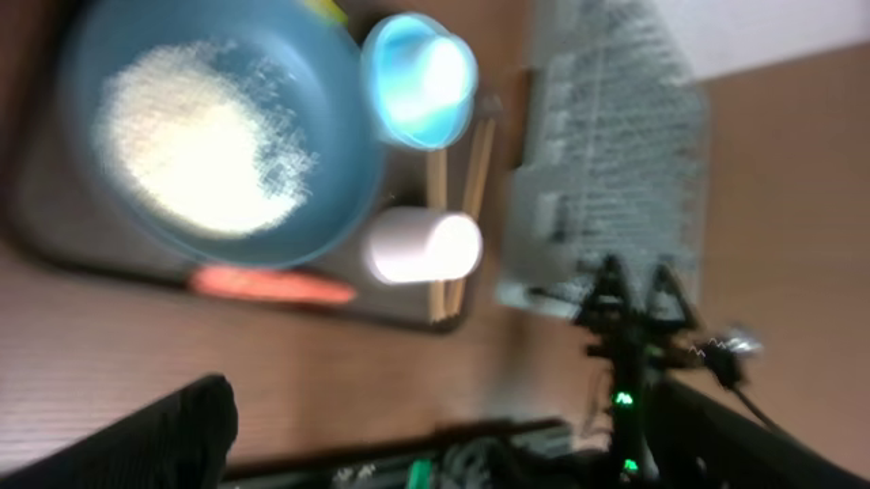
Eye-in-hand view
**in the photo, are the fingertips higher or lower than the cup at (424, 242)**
lower

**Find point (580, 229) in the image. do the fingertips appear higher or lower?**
lower

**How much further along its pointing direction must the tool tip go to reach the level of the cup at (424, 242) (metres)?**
about 0.269 metres

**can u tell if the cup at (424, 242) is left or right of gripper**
left

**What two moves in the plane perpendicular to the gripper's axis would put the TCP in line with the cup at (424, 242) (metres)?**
0.011 metres left, then 0.092 metres down

